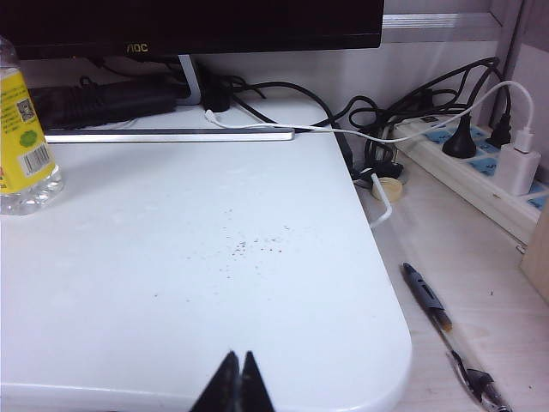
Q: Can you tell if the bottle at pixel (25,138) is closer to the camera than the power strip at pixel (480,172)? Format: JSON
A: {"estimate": true}
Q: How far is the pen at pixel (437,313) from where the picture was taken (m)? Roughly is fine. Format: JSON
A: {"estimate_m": 0.28}
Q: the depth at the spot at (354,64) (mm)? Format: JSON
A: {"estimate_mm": 527}
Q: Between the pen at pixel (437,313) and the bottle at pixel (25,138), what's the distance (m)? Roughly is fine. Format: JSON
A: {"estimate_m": 0.33}
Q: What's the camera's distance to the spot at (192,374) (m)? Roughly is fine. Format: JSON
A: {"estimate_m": 0.20}
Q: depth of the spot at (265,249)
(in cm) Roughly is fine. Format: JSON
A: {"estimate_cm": 28}
